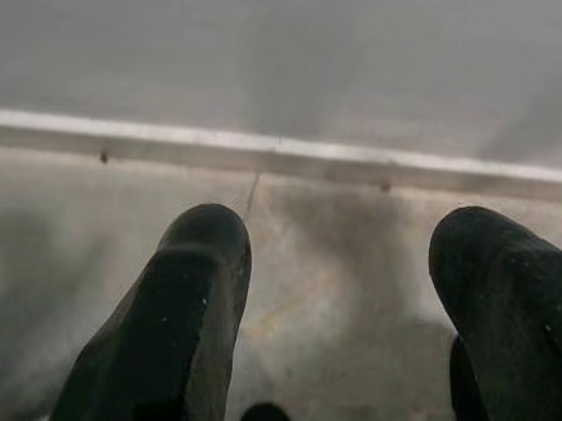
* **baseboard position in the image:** (295, 158)
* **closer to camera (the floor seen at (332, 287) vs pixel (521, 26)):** pixel (521, 26)
